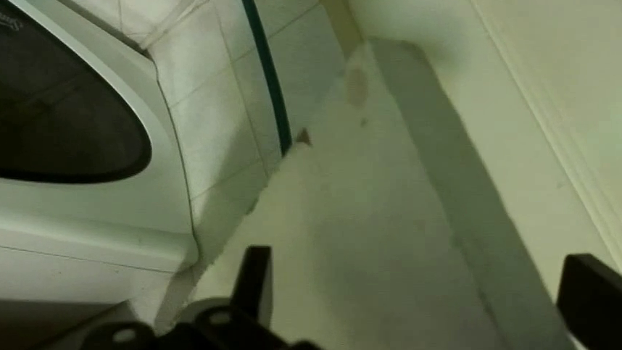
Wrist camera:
Operator: Calculate the distance from pixel (164, 67) to pixel (498, 51). Give it in centimetres.
Robot: 34.3cm
Operator: At what distance from the camera does pixel (399, 14) appear in centimetres?
Robot: 49.5cm
Operator: Give me the range from the camera to pixel (498, 51). Give it in centimetres.
Robot: 45.3cm
